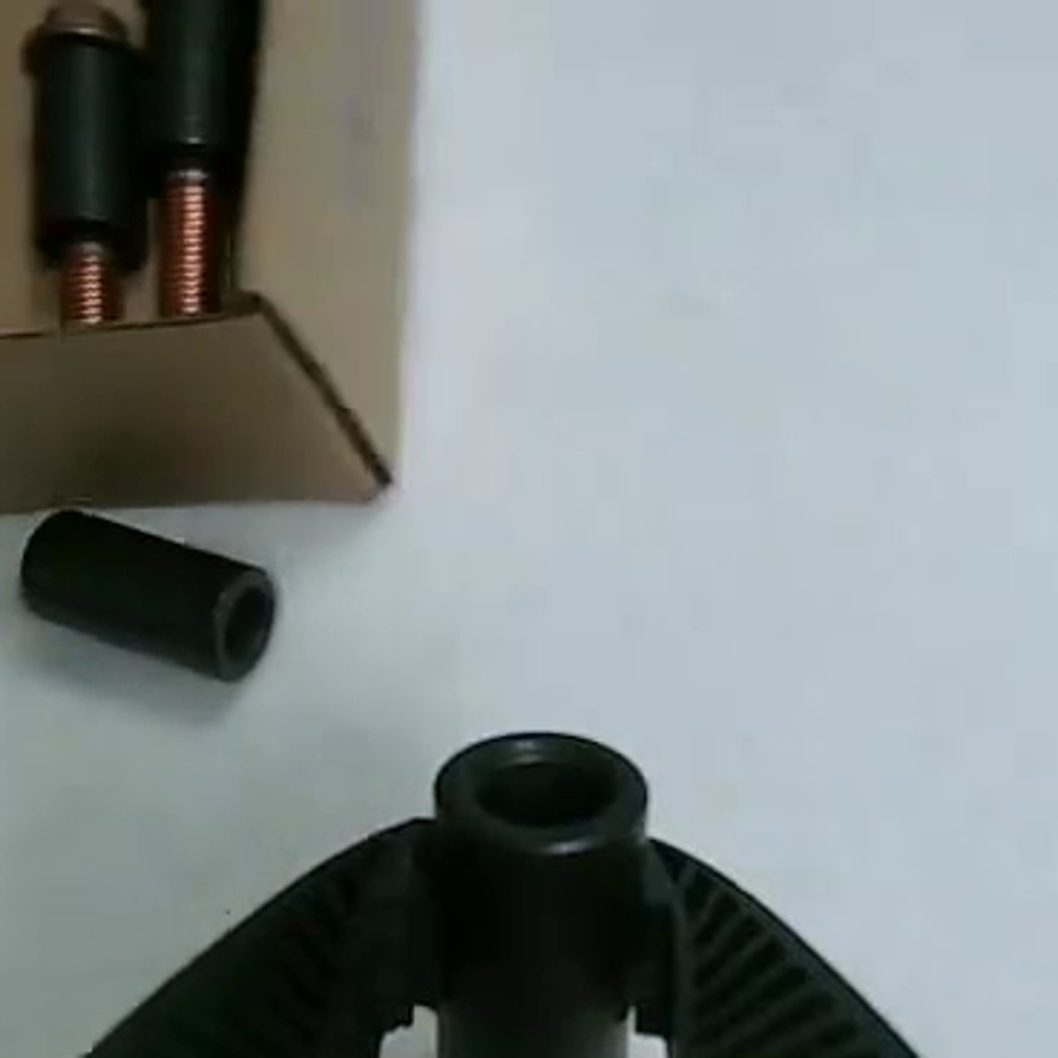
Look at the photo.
(1) For this image, determine the depth of the white worktop.
Solution: roughly 18.9 cm
(2) How long is the loose sleeve near (153, 596) please?
Solution: roughly 3.9 cm
(3) I'm curious how wide the loose sleeve near (153, 596) is.
Solution: roughly 1.7 cm
(4) Depth check: which is nearer the camera, the black sleeve near (544, 947) or the loose sleeve near (153, 596)?
Solution: the black sleeve
